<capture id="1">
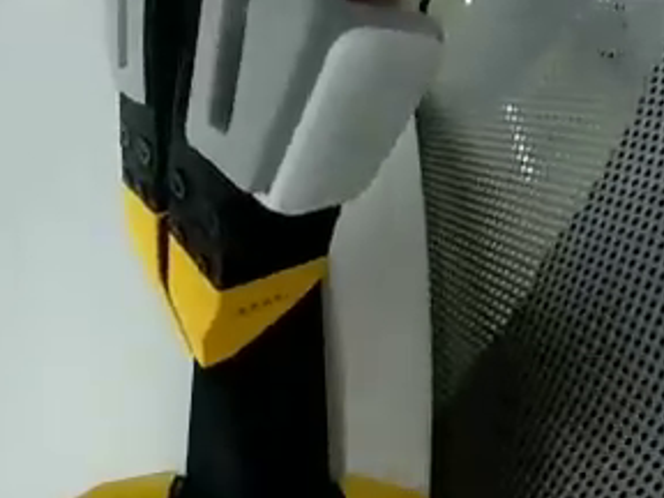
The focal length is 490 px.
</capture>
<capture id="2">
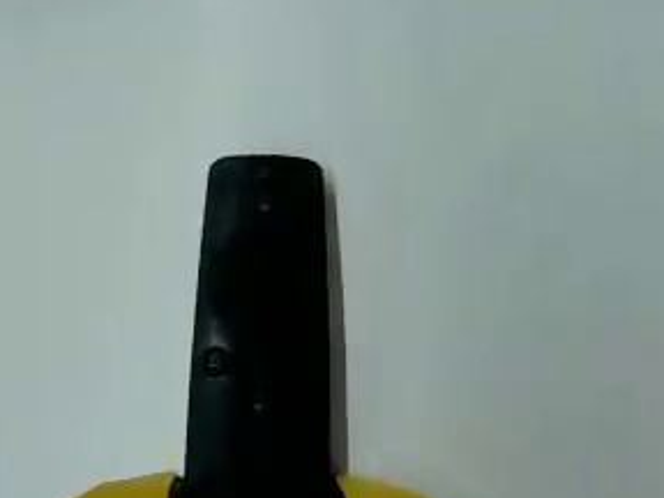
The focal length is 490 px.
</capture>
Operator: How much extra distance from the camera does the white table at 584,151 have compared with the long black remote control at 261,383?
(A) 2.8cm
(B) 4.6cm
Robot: (B)
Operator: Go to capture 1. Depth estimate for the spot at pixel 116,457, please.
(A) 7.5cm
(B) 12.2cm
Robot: (B)
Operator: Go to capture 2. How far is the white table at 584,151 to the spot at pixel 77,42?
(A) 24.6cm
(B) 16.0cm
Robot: (A)
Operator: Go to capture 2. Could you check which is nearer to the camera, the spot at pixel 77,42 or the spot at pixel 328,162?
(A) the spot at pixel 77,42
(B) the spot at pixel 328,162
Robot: (B)
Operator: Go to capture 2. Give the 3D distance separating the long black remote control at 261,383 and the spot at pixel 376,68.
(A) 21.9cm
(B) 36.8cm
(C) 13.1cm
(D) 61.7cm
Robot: (C)
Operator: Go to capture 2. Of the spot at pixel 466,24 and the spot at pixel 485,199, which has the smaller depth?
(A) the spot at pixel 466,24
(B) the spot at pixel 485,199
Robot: (B)
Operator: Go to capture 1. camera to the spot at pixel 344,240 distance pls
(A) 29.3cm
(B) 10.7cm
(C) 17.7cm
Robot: (C)
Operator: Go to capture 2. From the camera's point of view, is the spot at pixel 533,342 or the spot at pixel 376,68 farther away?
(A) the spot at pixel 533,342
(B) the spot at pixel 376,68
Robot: (B)
